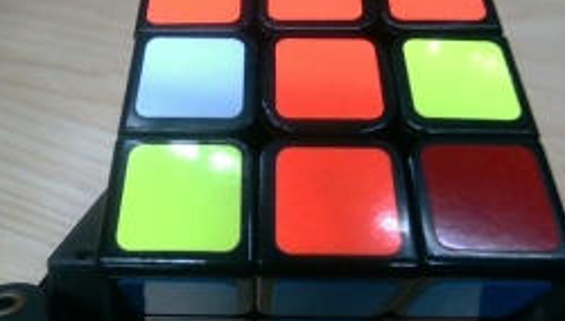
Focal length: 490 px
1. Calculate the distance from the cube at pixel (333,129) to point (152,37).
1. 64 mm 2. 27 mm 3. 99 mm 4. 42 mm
2
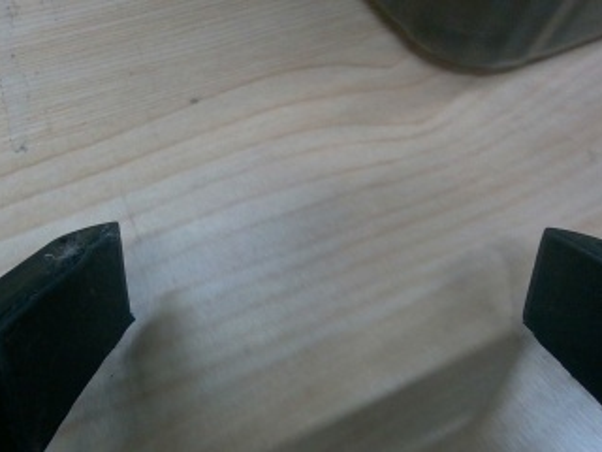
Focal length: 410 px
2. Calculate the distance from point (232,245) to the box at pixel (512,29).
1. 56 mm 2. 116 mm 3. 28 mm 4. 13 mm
2
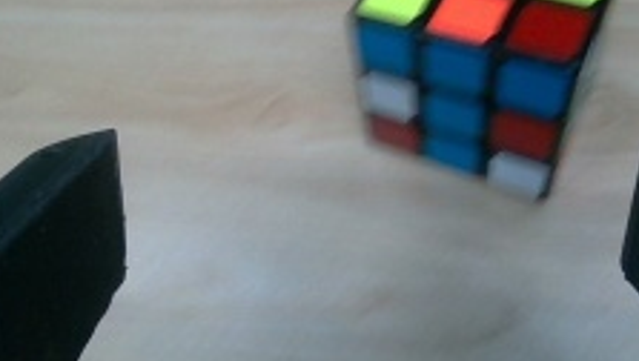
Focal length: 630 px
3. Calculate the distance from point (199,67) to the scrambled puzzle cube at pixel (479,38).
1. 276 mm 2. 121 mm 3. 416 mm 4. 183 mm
2
